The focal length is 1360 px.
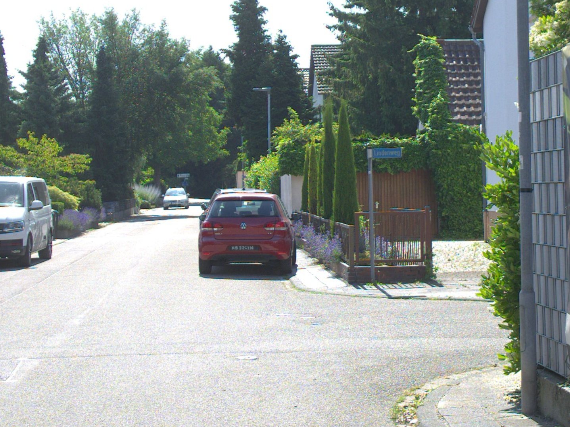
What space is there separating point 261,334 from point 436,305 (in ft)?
13.9

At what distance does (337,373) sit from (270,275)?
43.3 feet

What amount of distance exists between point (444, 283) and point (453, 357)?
30.0ft

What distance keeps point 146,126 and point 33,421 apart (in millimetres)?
65624

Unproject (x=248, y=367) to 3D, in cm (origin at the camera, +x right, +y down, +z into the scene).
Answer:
(-32, 132, 1169)

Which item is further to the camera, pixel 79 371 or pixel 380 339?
pixel 380 339

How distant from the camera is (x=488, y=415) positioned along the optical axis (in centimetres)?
908

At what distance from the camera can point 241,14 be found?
76.8 m

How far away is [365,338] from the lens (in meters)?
14.0

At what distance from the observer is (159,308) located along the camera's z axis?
58.0ft

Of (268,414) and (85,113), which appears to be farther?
(85,113)

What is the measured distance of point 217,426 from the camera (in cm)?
885

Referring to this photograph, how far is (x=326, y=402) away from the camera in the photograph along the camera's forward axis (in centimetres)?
991

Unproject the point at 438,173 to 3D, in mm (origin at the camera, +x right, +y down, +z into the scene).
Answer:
(4203, -1087, 37126)

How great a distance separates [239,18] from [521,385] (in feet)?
221

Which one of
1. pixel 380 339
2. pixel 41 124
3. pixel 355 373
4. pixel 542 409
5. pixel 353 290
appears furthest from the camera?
pixel 41 124

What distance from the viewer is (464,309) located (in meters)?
17.3

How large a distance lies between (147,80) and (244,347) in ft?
195

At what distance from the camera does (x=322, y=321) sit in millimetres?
16178

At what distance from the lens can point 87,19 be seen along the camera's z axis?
248 feet

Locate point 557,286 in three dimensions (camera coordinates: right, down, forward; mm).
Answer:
(1764, 470, 8810)

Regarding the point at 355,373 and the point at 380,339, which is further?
the point at 380,339

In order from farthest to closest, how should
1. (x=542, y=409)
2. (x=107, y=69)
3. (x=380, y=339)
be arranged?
1. (x=107, y=69)
2. (x=380, y=339)
3. (x=542, y=409)
